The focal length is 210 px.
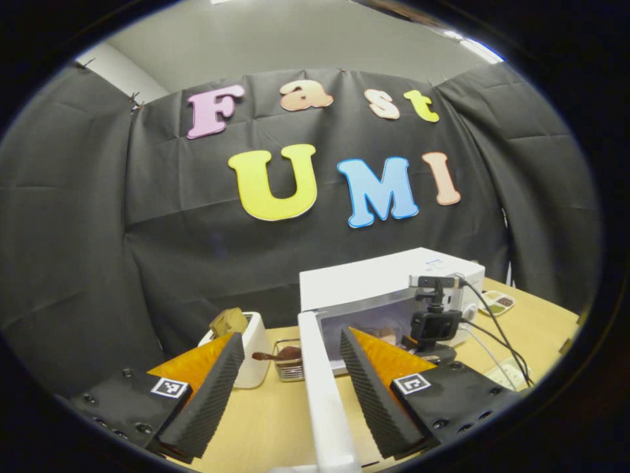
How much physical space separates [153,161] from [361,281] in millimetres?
957

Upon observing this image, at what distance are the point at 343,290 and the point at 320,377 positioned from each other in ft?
0.881

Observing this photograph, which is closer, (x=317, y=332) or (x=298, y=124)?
(x=317, y=332)

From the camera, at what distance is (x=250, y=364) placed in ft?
1.283

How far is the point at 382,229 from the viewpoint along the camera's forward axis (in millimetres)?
860

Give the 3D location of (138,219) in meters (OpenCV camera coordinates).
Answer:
(-0.689, -0.081, 0.610)

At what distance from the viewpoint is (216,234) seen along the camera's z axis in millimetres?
707

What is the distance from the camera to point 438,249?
2.942 ft

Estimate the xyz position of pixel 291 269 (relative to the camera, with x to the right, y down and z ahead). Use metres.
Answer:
(-0.085, 0.140, 0.767)

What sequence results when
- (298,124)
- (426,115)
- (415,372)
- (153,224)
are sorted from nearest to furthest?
(415,372) < (153,224) < (298,124) < (426,115)

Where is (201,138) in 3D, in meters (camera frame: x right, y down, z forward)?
(-0.483, -0.496, 0.730)

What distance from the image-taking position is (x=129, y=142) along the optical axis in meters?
0.600

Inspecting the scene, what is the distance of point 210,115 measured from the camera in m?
0.752

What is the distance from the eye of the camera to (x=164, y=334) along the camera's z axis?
0.639 metres

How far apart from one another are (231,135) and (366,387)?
0.984 metres

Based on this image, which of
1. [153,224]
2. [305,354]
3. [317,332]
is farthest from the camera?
[153,224]

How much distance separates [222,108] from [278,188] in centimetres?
57.5

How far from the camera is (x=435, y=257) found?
1.823 feet

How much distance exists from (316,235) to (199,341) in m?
0.710

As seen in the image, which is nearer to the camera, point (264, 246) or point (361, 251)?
point (264, 246)

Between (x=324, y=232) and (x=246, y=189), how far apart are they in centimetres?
35.4

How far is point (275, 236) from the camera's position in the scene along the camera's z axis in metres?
0.767

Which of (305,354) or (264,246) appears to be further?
(264,246)
